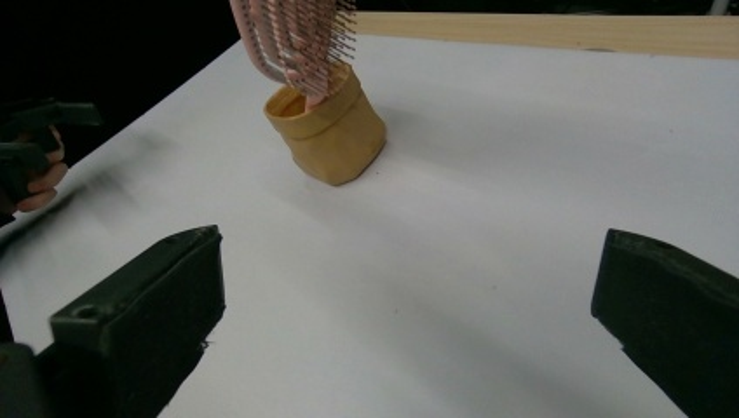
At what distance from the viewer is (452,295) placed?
23.0cm

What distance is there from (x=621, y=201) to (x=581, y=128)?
72 mm

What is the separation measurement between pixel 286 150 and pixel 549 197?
249 mm

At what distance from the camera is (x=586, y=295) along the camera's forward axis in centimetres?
20.4

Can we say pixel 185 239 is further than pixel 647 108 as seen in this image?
No

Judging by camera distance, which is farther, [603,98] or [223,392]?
[603,98]

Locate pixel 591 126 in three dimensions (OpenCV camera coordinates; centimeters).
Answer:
(16.3, -6.0, 27.5)

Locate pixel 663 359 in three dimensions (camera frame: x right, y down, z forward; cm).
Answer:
(5.5, 2.8, 7.0)

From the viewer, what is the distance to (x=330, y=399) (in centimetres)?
21.5

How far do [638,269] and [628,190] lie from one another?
0.197 meters

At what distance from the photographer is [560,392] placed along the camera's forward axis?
0.592 ft

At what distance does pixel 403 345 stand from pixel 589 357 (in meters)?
0.096

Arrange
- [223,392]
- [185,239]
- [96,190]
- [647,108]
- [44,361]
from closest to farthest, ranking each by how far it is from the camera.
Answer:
[44,361]
[185,239]
[223,392]
[647,108]
[96,190]

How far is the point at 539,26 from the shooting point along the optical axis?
1.294 feet

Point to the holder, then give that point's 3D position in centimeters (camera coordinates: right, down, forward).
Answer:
(328, 131), at (-3.0, -5.8, 28.4)

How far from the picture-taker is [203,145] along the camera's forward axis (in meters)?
0.452

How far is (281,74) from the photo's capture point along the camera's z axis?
223mm

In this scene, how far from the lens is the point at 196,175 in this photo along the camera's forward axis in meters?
0.415

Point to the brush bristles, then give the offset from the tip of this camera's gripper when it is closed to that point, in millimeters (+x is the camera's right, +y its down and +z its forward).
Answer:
(300, 39), offset (-47, -102, 99)
